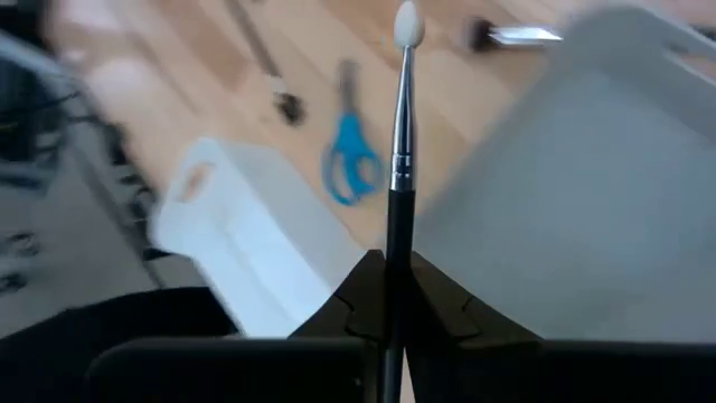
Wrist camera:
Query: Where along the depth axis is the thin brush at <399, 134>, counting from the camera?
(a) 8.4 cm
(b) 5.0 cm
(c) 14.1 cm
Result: (a)
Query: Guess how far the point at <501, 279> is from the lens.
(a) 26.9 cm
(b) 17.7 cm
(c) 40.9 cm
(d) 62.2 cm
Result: (a)
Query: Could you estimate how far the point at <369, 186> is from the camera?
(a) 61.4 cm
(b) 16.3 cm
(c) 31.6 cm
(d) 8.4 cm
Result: (c)
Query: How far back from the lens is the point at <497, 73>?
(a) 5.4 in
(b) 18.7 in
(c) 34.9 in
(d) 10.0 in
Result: (d)
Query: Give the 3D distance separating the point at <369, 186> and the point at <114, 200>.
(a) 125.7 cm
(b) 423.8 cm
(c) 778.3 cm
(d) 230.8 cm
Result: (d)
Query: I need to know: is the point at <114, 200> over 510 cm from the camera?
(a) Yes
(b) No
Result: (b)
